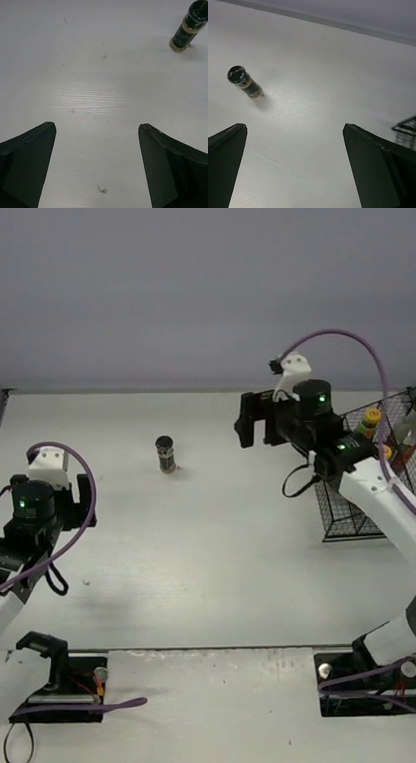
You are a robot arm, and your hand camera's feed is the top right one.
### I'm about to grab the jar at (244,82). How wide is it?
1.4 inches

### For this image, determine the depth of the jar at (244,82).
Roughly 14.5 inches.

